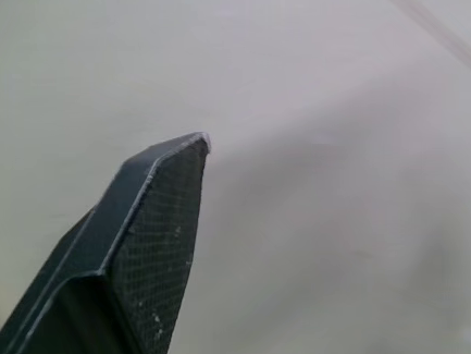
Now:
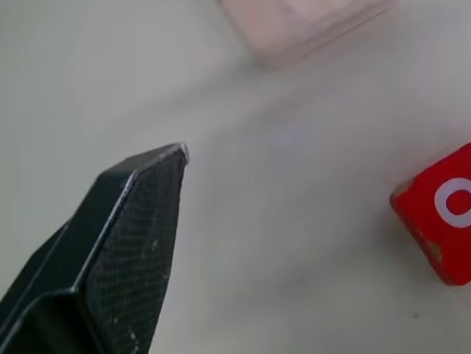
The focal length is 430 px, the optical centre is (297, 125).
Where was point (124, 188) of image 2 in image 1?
on the gripper
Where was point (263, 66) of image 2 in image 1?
out of view
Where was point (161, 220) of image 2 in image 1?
on the gripper
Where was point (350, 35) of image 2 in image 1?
out of view
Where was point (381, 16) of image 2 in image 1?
out of view
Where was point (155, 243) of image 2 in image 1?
on the gripper
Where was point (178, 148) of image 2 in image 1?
on the gripper
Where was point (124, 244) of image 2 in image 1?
on the gripper
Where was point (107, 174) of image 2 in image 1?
on the gripper
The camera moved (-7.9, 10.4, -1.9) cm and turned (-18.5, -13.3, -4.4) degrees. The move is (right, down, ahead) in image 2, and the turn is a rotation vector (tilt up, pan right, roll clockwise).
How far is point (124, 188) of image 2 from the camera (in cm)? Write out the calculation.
Match in image 1: it moves with the camera, so can't triangulate
Depth ≈ 7.0 cm
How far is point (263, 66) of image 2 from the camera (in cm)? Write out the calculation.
Match in image 1: out of view, so can't triangulate
Depth ≈ 14.6 cm
